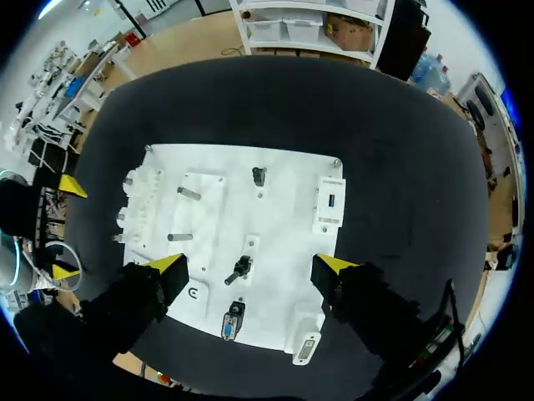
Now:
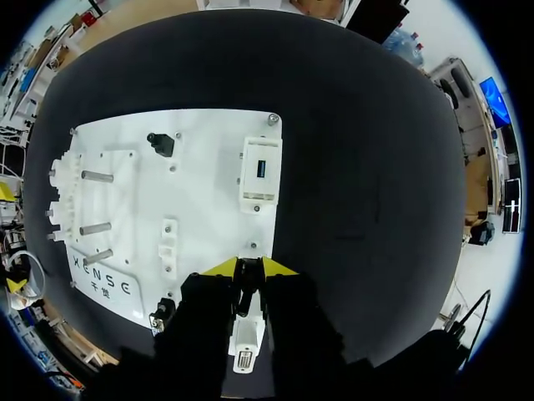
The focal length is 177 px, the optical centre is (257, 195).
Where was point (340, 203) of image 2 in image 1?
[383, 228]
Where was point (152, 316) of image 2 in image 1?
[227, 314]
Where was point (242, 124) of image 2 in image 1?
[314, 165]
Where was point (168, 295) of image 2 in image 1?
[239, 299]
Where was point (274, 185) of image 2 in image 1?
[339, 213]
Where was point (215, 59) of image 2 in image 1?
[286, 107]
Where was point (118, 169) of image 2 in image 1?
[206, 190]
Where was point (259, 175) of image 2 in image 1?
[329, 205]
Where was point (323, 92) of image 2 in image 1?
[370, 138]
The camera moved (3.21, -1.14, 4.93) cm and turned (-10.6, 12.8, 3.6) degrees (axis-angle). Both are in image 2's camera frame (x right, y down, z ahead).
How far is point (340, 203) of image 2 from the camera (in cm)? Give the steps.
Same point in image 1: (383, 228)
Lens distortion: too large to triangulate
Estimated depth ≈ 16.0 cm
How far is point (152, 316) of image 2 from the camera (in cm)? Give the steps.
Same point in image 1: (227, 314)
Lens distortion: too large to triangulate
Estimated depth ≈ 10.4 cm
